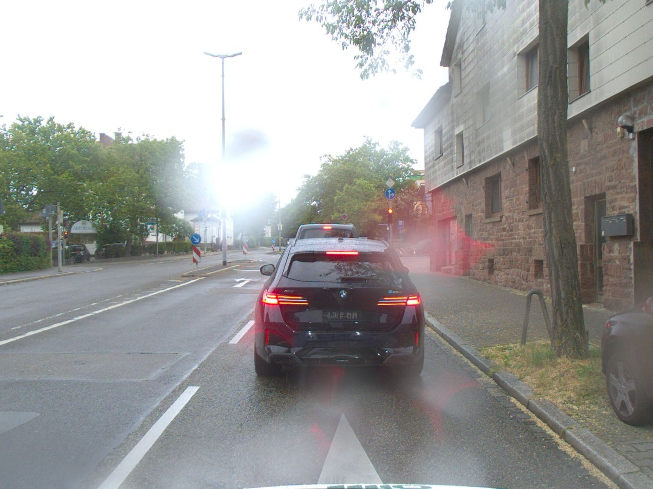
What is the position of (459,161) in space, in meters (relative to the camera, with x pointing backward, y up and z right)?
(-22.73, 2.75, 4.63)

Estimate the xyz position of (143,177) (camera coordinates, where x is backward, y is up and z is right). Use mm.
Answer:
(-60376, 5852, -16574)

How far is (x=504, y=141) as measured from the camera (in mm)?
17533

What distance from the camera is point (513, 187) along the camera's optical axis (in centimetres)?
1759

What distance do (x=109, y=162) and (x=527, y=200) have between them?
4895cm

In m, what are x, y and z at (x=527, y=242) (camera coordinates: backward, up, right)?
(-16.63, 0.05, 5.11)

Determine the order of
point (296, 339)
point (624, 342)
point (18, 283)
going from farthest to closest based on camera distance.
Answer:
point (18, 283) > point (296, 339) > point (624, 342)

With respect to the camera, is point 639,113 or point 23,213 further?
point 23,213

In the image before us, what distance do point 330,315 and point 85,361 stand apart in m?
3.53

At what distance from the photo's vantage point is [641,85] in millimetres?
10728

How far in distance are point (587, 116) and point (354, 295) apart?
869 centimetres

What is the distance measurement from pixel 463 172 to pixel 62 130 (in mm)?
45340

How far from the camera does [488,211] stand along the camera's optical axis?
20237 mm

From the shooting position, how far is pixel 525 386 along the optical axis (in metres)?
6.59

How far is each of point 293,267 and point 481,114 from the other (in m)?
15.1

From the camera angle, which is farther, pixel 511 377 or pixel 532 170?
pixel 532 170

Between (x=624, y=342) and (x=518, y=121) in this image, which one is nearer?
(x=624, y=342)

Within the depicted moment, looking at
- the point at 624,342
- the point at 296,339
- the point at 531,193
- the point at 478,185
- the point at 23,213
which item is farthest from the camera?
the point at 23,213

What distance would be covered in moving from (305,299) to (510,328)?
477 cm

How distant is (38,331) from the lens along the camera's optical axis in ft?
35.2

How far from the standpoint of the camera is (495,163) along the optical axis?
19.2m

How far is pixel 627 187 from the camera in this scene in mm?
11429

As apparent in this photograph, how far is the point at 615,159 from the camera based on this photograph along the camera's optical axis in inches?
470
